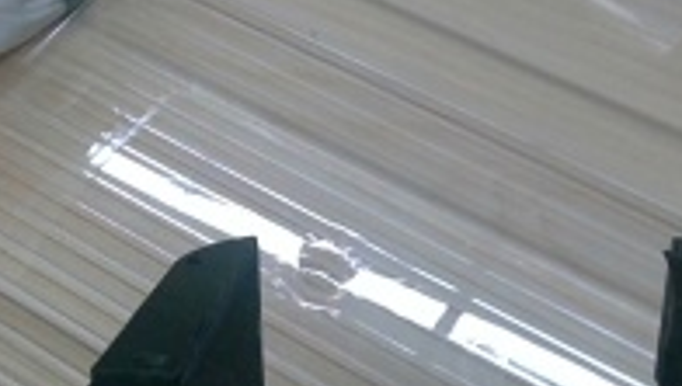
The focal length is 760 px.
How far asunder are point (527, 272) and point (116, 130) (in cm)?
13.7

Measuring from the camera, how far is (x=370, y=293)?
0.215 meters

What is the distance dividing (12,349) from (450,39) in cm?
17.1

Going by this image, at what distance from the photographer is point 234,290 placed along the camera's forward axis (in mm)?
87

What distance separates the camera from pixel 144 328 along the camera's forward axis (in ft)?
0.254

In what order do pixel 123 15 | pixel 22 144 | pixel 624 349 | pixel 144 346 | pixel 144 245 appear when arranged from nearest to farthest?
pixel 144 346 < pixel 624 349 < pixel 144 245 < pixel 22 144 < pixel 123 15

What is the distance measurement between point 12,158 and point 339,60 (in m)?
0.109

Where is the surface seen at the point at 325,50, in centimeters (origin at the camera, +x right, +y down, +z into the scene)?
(-0.5, -4.9, 26.6)

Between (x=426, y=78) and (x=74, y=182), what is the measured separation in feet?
0.387

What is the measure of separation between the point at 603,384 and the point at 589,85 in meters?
0.107

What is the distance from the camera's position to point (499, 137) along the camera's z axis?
0.802ft

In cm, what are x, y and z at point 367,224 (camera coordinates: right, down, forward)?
(0.8, 1.0, 22.8)

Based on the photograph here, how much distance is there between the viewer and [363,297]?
0.704ft

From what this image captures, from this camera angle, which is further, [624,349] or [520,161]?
[520,161]

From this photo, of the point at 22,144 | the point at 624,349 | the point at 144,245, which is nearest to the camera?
the point at 624,349

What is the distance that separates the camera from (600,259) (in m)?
0.219

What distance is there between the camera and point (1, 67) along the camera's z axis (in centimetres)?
26.5

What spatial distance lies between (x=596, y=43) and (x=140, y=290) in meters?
0.175

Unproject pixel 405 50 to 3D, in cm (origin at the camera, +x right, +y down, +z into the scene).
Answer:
(2.3, -4.9, 26.6)

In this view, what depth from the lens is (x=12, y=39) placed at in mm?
265

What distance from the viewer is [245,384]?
9.0 centimetres

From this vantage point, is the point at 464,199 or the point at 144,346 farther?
the point at 464,199
